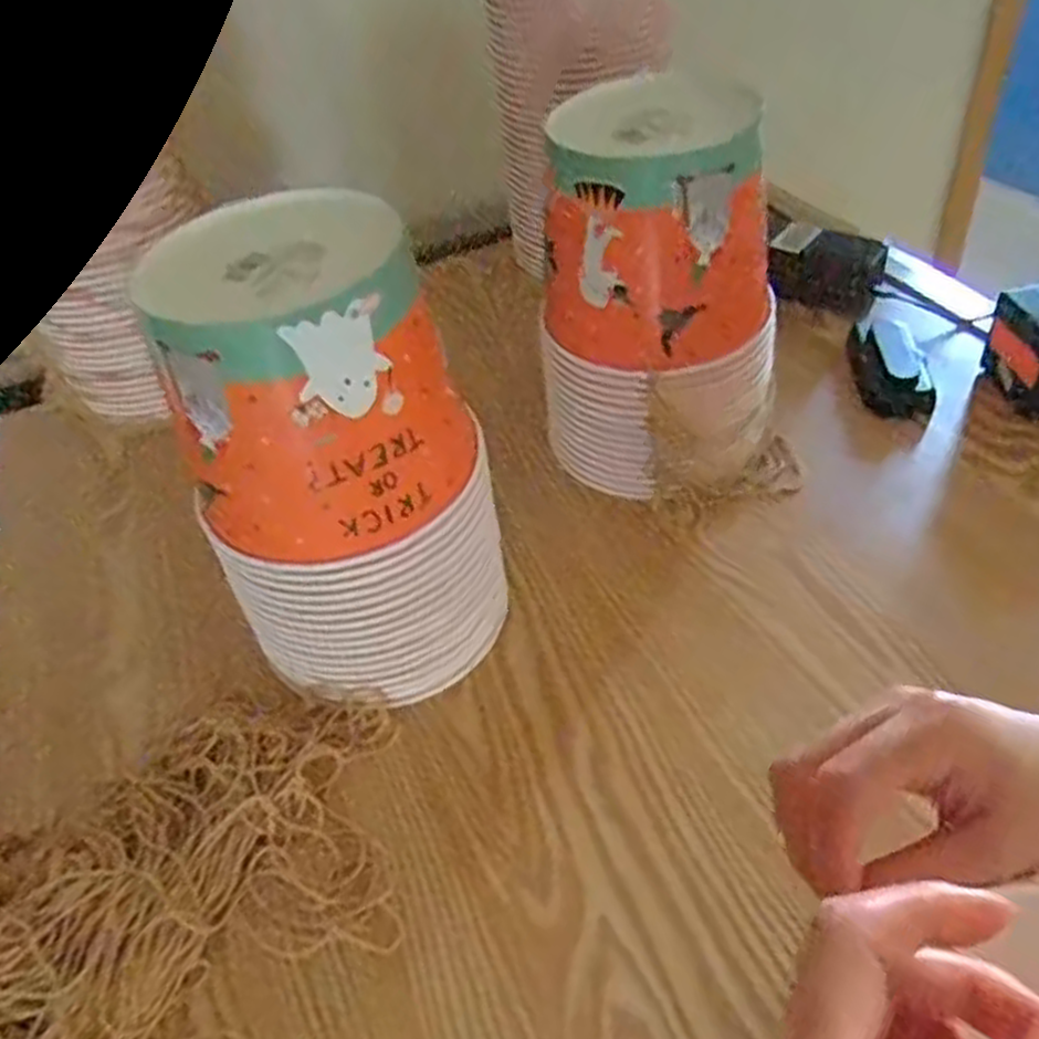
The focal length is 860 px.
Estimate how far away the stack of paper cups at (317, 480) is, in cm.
47.1
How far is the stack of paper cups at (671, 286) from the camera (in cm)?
58.8
